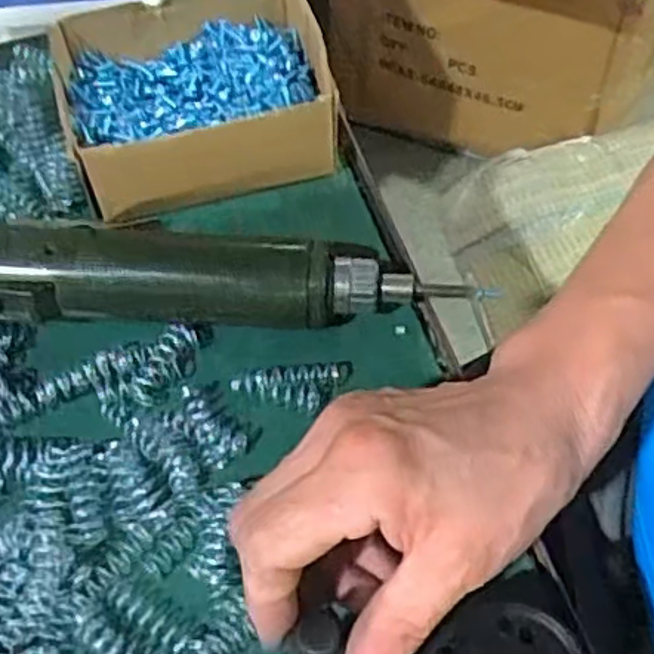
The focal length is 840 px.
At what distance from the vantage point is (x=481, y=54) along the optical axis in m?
1.123

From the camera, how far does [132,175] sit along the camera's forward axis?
396mm

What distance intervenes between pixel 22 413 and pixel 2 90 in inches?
7.81

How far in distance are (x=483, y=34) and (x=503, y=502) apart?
0.964m

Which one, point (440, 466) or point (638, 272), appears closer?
point (440, 466)

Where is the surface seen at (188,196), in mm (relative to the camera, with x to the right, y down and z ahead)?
(-68, -64, 417)

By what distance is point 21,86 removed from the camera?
1.542 feet

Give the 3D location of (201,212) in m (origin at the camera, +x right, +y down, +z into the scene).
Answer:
(-0.061, -0.057, 0.419)

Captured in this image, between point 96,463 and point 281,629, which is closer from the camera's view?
point 281,629

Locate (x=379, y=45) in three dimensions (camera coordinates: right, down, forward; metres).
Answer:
(0.073, -0.390, 1.160)

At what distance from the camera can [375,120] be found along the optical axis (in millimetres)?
1239

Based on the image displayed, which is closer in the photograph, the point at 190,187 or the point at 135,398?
the point at 135,398

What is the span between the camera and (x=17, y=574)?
0.331 m

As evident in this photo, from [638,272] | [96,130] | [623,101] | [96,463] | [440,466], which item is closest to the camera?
[440,466]

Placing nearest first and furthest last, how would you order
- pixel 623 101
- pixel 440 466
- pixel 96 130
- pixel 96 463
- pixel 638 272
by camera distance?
pixel 440 466
pixel 638 272
pixel 96 463
pixel 96 130
pixel 623 101

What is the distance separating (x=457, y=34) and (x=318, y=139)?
0.779m

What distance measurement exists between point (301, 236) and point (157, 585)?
0.576 ft

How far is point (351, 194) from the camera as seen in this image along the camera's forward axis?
17.38 inches

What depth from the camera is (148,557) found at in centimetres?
33.9

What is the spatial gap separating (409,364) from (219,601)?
0.432 feet

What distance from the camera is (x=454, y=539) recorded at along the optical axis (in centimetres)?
25.4

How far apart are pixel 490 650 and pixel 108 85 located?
0.322 m

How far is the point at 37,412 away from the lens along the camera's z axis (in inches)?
14.68
